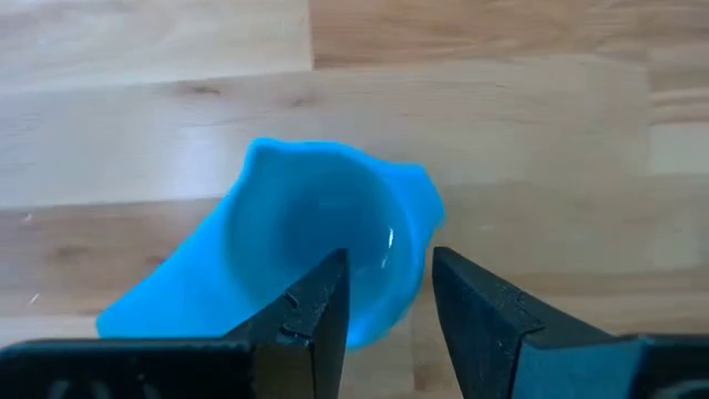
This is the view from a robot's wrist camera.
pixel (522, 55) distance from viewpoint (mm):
128
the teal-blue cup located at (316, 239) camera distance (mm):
130
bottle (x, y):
no bottle in this image
